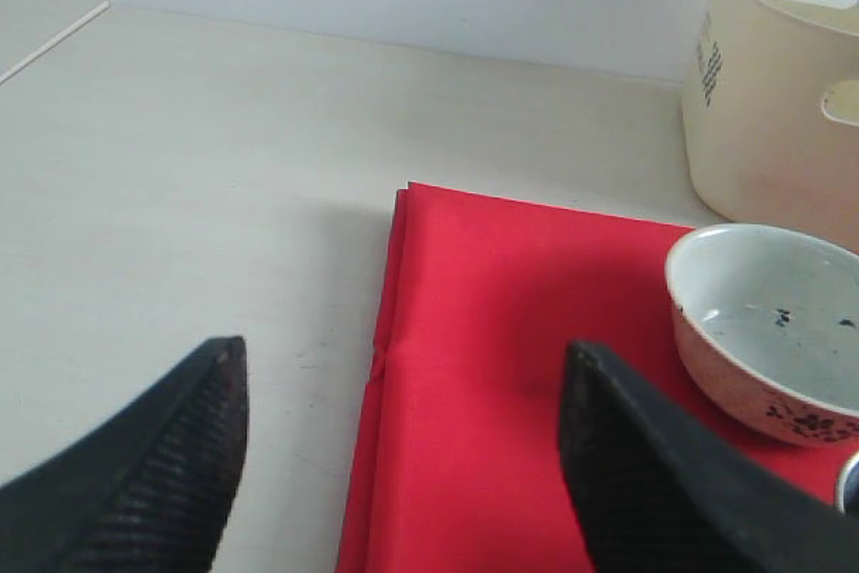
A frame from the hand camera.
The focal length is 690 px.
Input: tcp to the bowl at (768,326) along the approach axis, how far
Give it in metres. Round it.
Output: Roughly 0.22 m ahead of the tips.
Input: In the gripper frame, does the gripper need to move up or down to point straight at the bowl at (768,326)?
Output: It's down.
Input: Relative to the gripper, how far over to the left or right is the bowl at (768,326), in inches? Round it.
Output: Probably 7 in right.
